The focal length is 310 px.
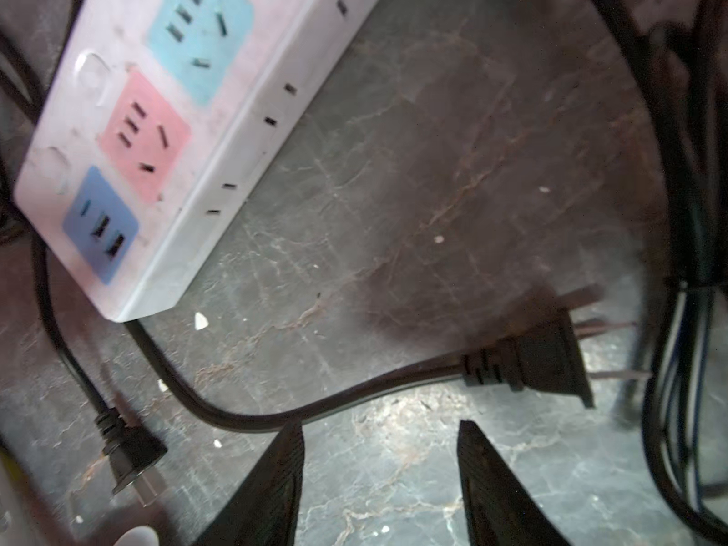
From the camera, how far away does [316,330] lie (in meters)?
0.139

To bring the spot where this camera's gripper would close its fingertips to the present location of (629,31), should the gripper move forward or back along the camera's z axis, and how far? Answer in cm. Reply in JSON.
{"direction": "back", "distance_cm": 2.2}

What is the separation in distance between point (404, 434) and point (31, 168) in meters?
0.194

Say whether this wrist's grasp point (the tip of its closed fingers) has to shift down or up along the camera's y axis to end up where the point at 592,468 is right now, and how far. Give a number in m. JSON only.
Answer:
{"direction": "down", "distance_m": 0.017}

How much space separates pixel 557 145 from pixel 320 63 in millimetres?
85

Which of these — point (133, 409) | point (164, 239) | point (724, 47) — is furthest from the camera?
point (133, 409)

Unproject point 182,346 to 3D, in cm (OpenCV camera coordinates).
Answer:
(-9.6, 3.6, 16.9)

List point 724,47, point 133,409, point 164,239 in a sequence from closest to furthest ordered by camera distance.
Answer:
point 724,47, point 164,239, point 133,409

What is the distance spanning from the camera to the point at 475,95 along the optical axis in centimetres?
10.3

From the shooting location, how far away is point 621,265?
0.096m

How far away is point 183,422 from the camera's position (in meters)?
0.177

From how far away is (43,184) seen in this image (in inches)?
5.48

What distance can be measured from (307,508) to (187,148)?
6.32 inches

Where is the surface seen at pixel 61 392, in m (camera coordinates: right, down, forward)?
(-0.197, 0.073, 0.213)

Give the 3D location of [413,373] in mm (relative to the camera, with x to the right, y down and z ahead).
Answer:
(21, 38, 125)

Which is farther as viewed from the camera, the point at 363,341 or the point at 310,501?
the point at 310,501

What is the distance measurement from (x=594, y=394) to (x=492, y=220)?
67 millimetres

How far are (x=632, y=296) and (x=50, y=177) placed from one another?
23.0cm

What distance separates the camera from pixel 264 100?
0.102 metres

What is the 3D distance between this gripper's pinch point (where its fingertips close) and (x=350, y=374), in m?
0.043

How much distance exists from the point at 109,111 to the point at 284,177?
0.216ft

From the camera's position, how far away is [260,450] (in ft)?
0.529

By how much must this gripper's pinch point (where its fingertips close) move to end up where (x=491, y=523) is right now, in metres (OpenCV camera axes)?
(0.024, 0.005, -0.025)

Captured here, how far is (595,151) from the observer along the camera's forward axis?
93mm

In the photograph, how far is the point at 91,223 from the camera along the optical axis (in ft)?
0.436

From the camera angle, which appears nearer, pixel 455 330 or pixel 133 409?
pixel 455 330
